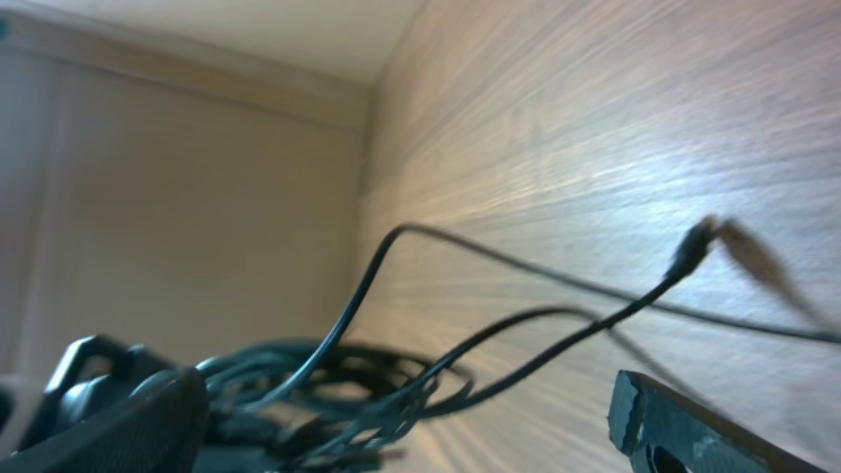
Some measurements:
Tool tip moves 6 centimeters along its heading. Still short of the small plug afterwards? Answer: yes
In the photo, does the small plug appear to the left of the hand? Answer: no
